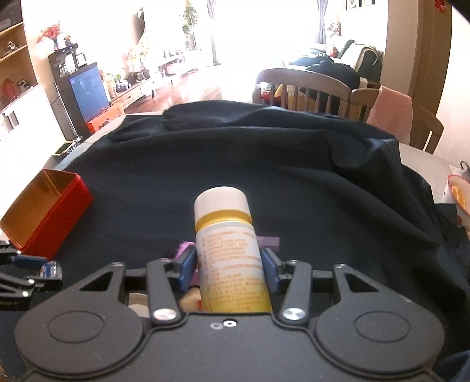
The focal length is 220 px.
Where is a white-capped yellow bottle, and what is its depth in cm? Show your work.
Location: (228, 244)
Edges: (197, 254), (258, 248)
Apparent size = sqrt((258 - 197)**2 + (254 - 248)**2) = 61 px
Real size ~ 3.6 cm
Distance = focal length * real size / apparent size = 220 * 3.6 / 61 = 13.0 cm
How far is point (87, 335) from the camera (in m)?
0.040
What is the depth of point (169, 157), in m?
0.400
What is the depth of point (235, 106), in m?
0.468
